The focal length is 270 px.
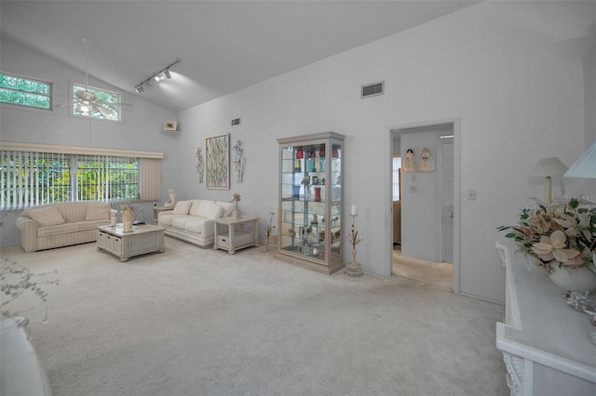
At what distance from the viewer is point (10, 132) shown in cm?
552

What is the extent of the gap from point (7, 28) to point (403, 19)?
699 centimetres

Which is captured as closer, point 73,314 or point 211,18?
point 73,314

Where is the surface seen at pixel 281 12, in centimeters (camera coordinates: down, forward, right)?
(-242, 351, -21)

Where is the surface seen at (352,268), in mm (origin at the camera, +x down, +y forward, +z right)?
(1007, 3848, 780)

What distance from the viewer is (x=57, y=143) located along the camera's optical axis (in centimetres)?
607

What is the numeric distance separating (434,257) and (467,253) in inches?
56.3

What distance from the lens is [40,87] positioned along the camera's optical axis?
19.3ft

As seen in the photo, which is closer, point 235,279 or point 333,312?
point 333,312

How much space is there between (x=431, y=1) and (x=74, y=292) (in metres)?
5.42

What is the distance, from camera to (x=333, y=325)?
252 cm

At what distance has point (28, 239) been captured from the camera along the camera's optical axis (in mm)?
4969

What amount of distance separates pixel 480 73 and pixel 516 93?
43 centimetres

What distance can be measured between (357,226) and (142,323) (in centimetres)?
296

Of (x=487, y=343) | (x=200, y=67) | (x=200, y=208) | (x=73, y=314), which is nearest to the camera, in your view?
(x=487, y=343)

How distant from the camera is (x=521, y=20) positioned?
2820 millimetres

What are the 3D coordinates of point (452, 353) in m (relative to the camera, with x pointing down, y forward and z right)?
(1.23, 2.13, 1.22)

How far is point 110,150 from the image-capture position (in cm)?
668

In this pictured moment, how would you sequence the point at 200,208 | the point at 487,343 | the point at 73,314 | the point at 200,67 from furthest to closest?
the point at 200,208, the point at 200,67, the point at 73,314, the point at 487,343

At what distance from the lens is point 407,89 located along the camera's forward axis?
357 cm

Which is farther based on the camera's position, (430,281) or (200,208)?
(200,208)

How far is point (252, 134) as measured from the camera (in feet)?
18.7

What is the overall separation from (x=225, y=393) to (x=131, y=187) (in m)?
7.13
